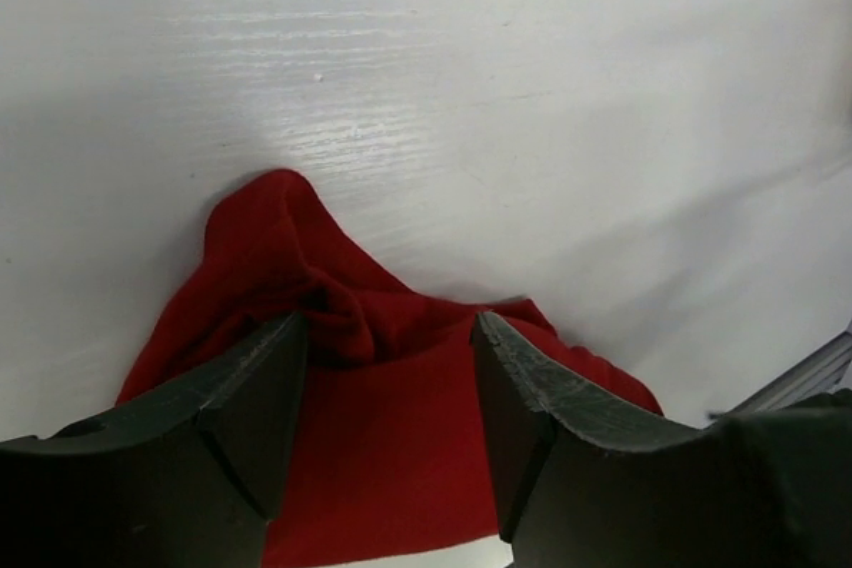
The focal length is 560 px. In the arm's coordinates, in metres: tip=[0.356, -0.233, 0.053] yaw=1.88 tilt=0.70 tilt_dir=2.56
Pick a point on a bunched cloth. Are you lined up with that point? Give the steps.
Bunched cloth: at (379, 437)
Spot straight below the gripper: (354, 291)
Gap right in the picture ≈ -0.001 m
Gap up in the picture ≈ -0.046 m
Picture right, in the arm's axes = (cos(yaw), sin(yaw)) = (cos(1.88), sin(1.88)) = (-0.304, 0.953)
Picture up, in the arm's axes = (-sin(yaw), cos(yaw)) = (-0.953, -0.304)
Move = gap right × picture right + gap up × picture up = -0.001 × (-0.304, 0.953) + (-0.046) × (-0.953, -0.304) = (0.044, 0.013) m
Goal = tip + move = (0.356, -0.233) + (0.044, 0.013) = (0.400, -0.220) m
Length of the move = √(0.044² + 0.013²) = 0.046 m
Lined up (within 0.02 m)? 0.046 ≥ 0.02, so no
